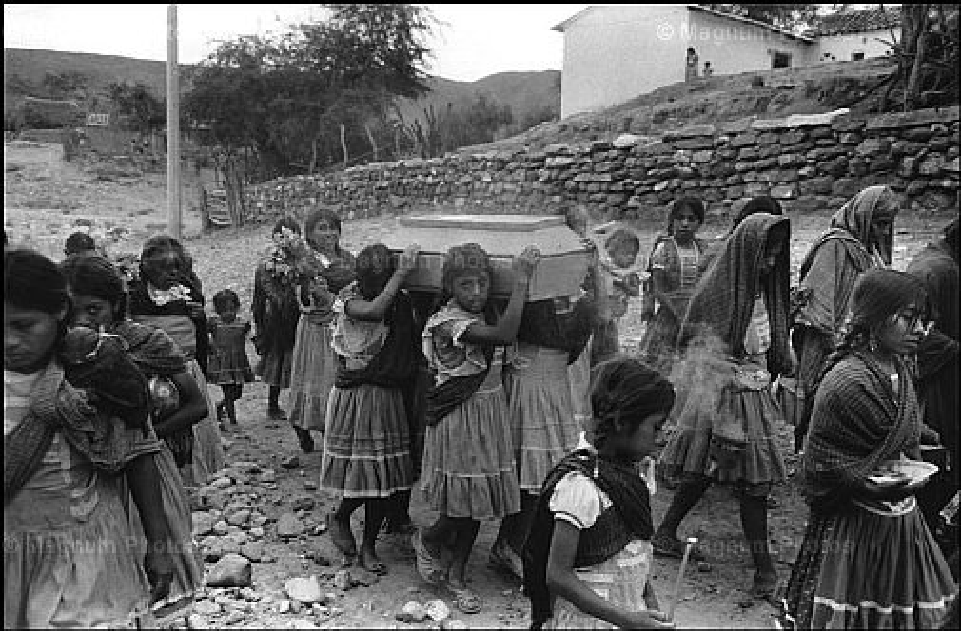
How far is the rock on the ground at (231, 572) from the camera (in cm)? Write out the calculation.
Opposite edges: (207, 573), (252, 572)
Actual size ≈ 18.4 cm
Size in pixels = sqrt((252 - 207)^2 + (573 - 572)^2) = 45 px
Focal length ≈ 930 px
Distance from the camera = focal length * actual size / size in pixels = 930 * 18.4 / 45 = 380.3 cm
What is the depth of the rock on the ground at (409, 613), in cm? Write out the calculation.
Opposite edges: (395, 615), (427, 615)
Actual size ≈ 12.6 cm
Size in pixels = 427 - 395 = 32 px
Distance from the camera = focal length * actual size / size in pixels = 930 * 12.6 / 32 = 366.2 cm
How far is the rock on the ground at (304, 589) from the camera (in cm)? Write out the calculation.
Opposite edges: (283, 590), (323, 590)
Actual size ≈ 15.9 cm
Size in pixels = 323 - 283 = 40 px
Distance from the camera = focal length * actual size / size in pixels = 930 * 15.9 / 40 = 369.7 cm
